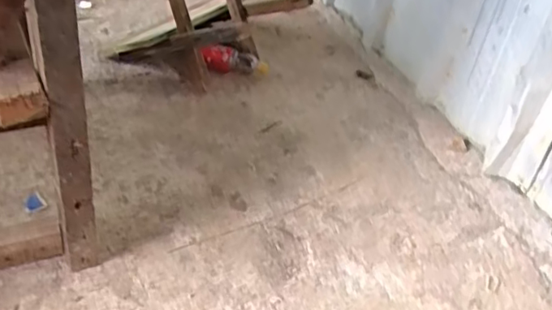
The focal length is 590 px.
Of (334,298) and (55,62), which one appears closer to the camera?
(55,62)

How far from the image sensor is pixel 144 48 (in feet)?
4.345

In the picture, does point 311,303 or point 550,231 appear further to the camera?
point 550,231

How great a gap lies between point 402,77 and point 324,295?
2.324ft

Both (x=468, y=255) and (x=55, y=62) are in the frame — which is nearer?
(x=55, y=62)

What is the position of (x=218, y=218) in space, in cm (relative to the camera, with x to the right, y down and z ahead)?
(-10.4, 11.6, 106.9)

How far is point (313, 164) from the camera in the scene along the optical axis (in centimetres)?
123.8

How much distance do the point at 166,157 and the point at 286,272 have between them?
0.360 meters

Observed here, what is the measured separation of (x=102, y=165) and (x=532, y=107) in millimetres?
817

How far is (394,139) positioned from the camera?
132.3 centimetres

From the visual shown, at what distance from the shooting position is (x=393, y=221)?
1.118 m

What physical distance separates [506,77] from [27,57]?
91.7 centimetres

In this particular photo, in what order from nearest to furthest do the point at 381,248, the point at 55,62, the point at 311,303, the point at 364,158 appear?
the point at 55,62 → the point at 311,303 → the point at 381,248 → the point at 364,158

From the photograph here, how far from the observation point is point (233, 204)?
1105 mm

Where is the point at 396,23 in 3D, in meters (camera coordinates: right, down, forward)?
(0.306, -0.336, 1.520)

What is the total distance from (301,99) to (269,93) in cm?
7.8

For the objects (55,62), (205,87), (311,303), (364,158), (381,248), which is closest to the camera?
(55,62)

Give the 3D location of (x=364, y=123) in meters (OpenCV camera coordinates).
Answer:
(0.199, -0.071, 1.354)

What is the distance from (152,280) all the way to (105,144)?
38.1 cm

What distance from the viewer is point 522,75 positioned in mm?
1133

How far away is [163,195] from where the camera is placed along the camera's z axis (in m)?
1.104

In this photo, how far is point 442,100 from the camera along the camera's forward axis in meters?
1.378

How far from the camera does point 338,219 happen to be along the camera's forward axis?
3.659 feet
